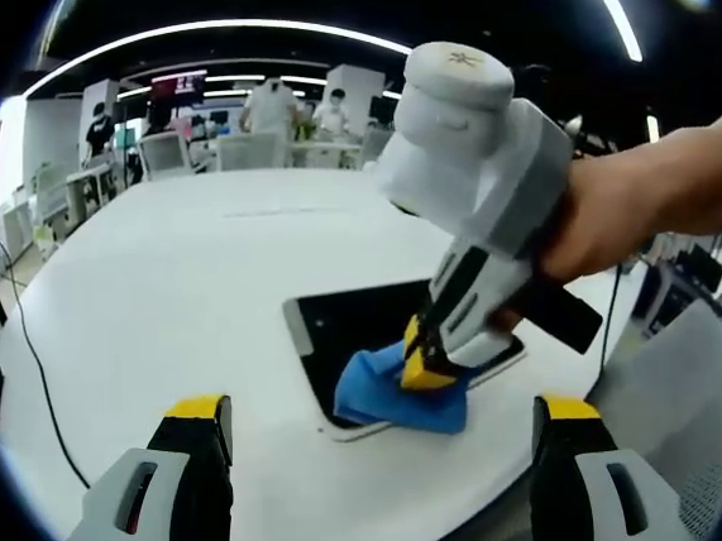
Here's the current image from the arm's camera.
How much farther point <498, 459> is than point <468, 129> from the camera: 2.8 inches.
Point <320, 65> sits 164.1 inches from the camera.
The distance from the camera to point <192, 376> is 7.2 inches.
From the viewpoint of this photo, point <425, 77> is 2.6 inches away.
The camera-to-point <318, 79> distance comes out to 175.6 inches.
